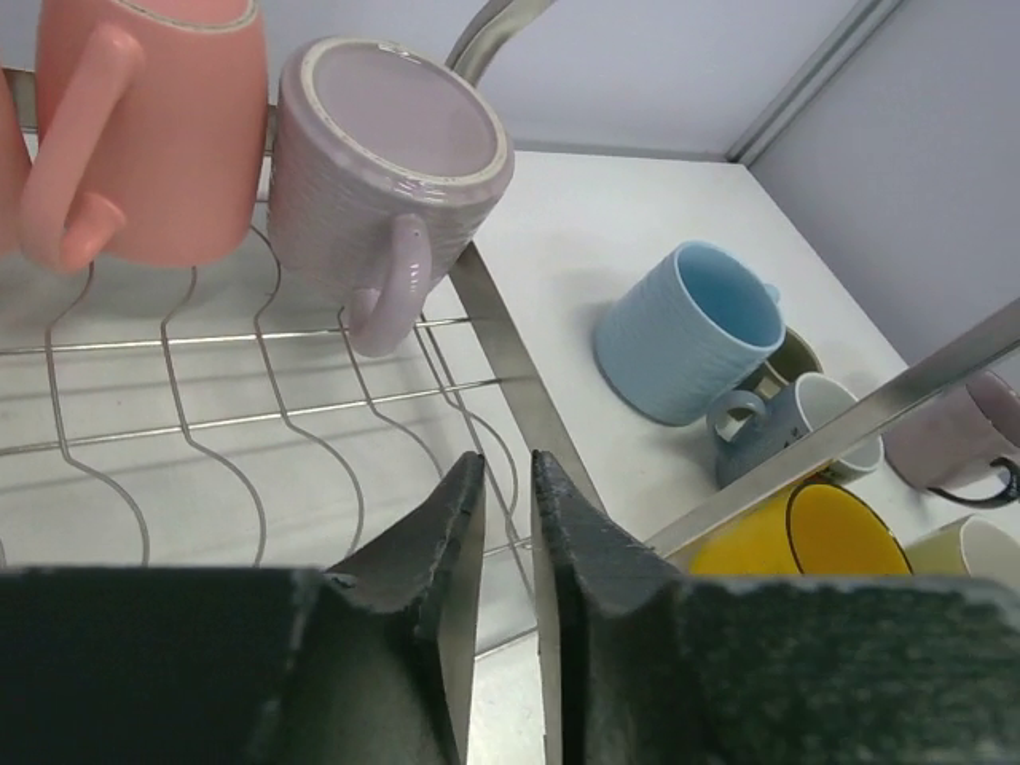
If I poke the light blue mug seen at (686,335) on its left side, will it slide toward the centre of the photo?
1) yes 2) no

2

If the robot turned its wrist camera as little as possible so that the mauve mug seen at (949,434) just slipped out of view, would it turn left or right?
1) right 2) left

2

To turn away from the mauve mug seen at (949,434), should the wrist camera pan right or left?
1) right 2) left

2

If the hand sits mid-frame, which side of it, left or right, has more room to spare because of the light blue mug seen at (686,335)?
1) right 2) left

2

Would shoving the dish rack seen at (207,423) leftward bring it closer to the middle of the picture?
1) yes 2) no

2

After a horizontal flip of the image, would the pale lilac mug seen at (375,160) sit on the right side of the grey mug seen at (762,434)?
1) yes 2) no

1

